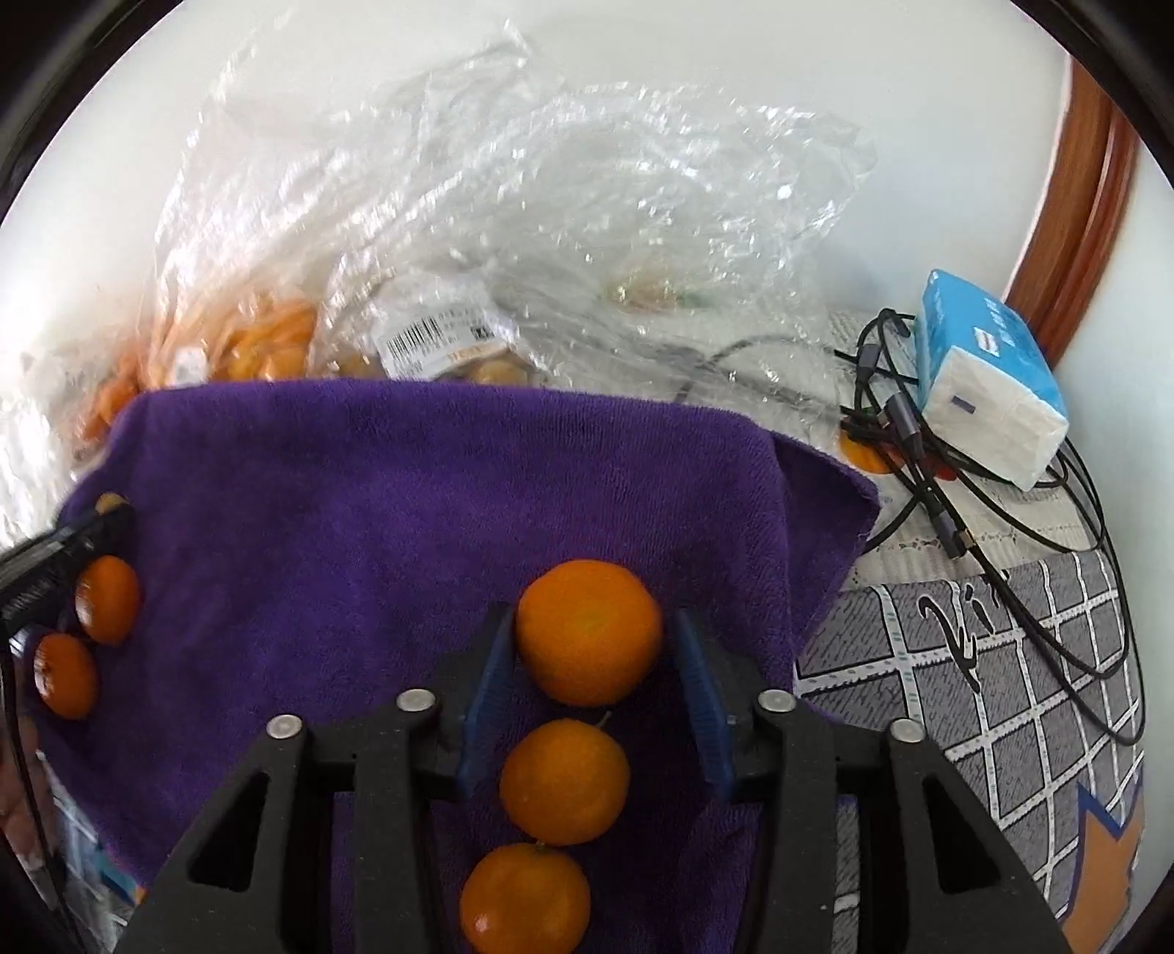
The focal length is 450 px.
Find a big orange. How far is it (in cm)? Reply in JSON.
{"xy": [588, 621], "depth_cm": 10.3}
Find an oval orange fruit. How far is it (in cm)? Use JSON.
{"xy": [564, 780], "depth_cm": 8.6}
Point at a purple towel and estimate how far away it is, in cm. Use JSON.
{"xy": [328, 534], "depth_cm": 15.2}
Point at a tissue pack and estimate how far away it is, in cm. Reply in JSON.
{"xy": [968, 336], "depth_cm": 16.4}
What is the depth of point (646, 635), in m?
0.106
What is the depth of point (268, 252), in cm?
18.7
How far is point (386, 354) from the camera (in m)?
0.170
